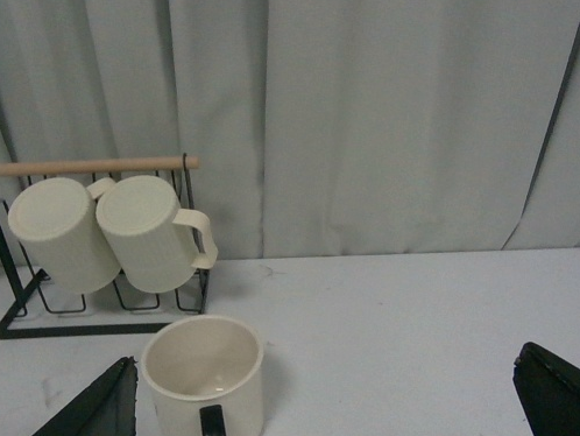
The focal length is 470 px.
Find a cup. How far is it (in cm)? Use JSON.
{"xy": [205, 384], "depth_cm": 44.1}
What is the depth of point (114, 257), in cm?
46.4
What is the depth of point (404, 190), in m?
0.571
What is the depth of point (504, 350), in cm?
47.7
